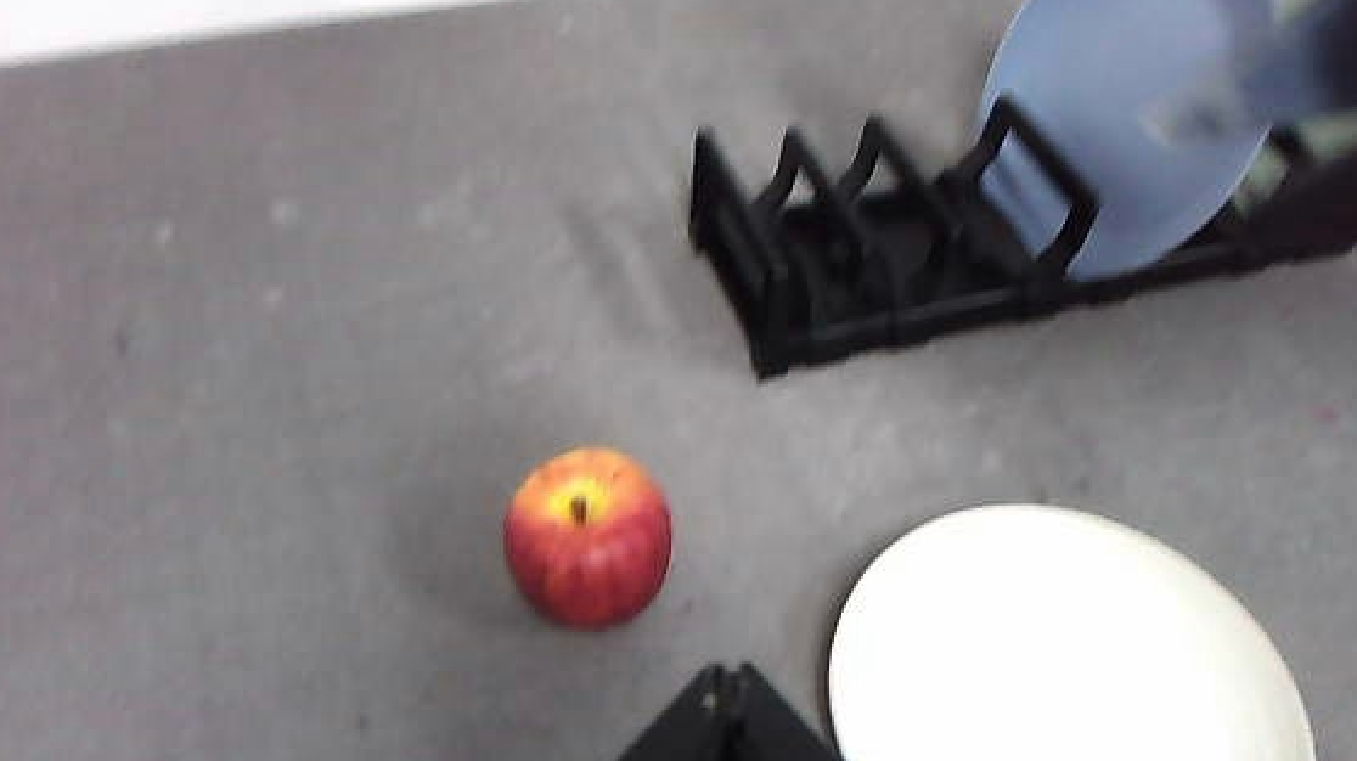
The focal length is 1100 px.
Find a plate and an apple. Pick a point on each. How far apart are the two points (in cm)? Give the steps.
Plate: pixel (1073, 708), depth: about 48.2 cm
Apple: pixel (584, 536), depth: about 45.0 cm
Gap in the image plane: about 22.2 cm
Depth gap = 48.2 - 45.0 = 3.2 cm
Total distance = sqrt(gap in the image plane^2 + depth gap^2) = sqrt(22.2^2 + 3.2^2) = 22.4 cm
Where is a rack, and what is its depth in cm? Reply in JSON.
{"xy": [881, 285], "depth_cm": 60.5}
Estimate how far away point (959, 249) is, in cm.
65.0
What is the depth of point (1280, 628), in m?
0.523
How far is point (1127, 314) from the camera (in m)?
0.649
